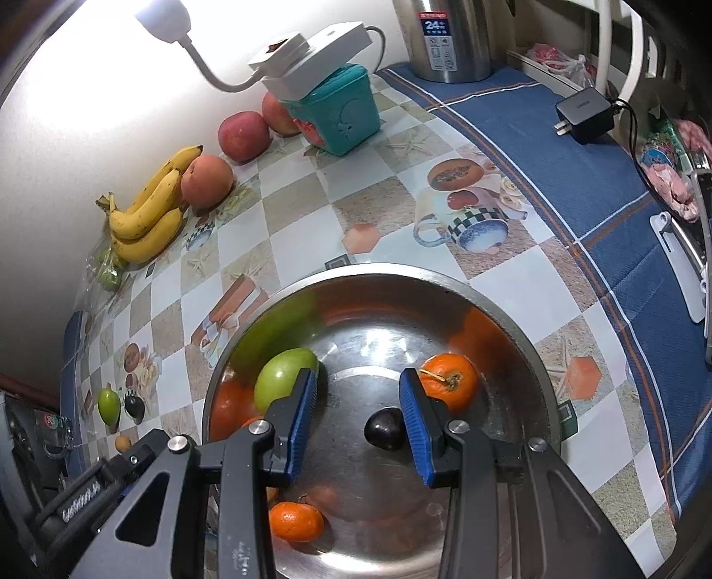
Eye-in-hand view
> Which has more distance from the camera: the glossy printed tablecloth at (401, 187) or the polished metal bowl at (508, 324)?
glossy printed tablecloth
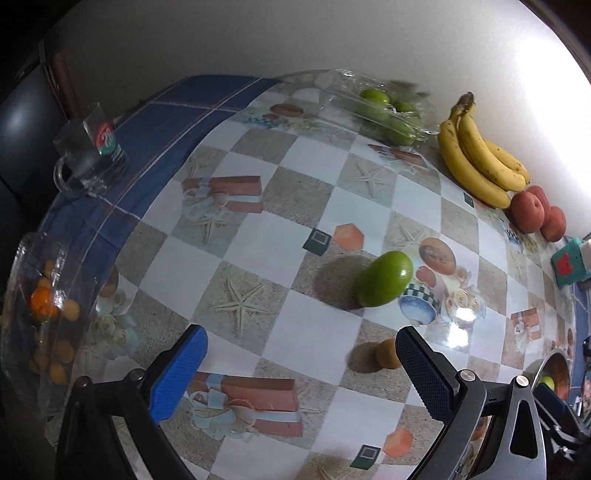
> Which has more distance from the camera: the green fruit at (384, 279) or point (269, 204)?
point (269, 204)
